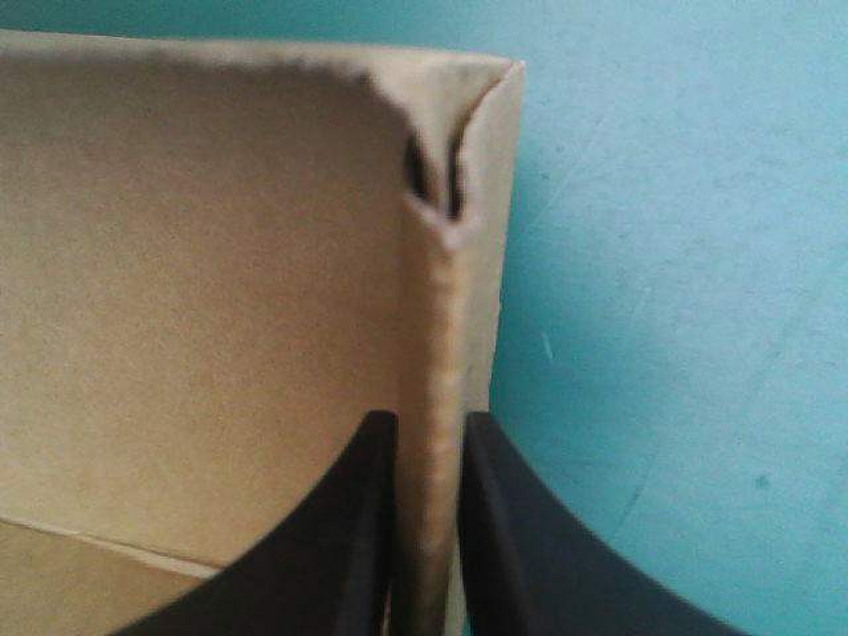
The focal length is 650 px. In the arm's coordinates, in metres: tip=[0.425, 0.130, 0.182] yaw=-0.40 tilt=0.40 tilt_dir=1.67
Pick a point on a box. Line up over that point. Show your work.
Box: at (200, 293)
Spot straight below the gripper: (483, 380)
Error right in the image ~ -0.078 m
Error up in the image ~ 0.028 m
Image right, in the arm's axes = (cos(yaw), sin(yaw)) = (cos(-0.40), sin(-0.40)) = (0.921, -0.389)
Image up, in the arm's axes = (-sin(yaw), cos(yaw)) = (0.389, 0.921)
Move = error right * image right + error up * image up = -0.078 * (0.921, -0.389) + 0.028 * (0.389, 0.921) = (-0.061, 0.056) m
Target = tip + move = (0.425, 0.130) + (-0.061, 0.056) = (0.364, 0.186) m
Distance to move = sqrt((-0.061)**2 + 0.056**2) = 0.083 m
Lined up to begin with (within 0.02 m)? 0.083 >= 0.02, so no
